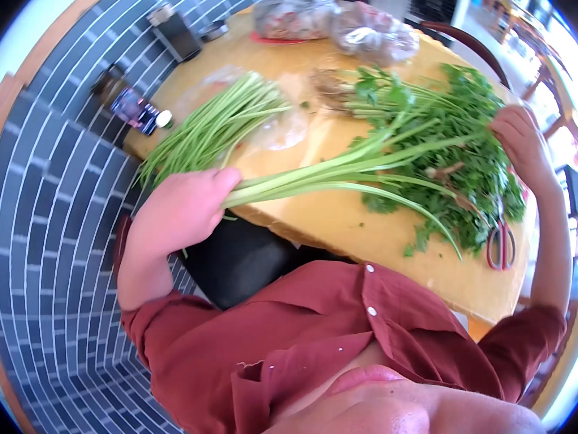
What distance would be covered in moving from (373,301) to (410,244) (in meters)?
0.15

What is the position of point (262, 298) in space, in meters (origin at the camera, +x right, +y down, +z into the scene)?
(-0.030, 0.092, 0.238)

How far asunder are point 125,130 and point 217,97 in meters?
0.45

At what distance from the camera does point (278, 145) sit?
371 millimetres

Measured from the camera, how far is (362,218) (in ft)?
1.21

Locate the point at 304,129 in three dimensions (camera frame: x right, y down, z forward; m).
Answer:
(0.030, -0.171, 0.412)

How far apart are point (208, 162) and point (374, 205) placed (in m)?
0.33

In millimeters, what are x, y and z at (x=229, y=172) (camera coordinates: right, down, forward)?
(-63, -48, 229)

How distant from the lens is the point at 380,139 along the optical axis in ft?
0.73

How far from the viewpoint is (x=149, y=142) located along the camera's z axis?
1.679 ft

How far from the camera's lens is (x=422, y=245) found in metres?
0.33

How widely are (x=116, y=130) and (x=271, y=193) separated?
69.6 centimetres

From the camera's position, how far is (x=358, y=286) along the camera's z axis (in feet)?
0.86

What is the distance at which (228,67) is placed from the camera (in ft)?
1.37

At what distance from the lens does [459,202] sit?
0.957 ft

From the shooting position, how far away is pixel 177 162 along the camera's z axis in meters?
0.40
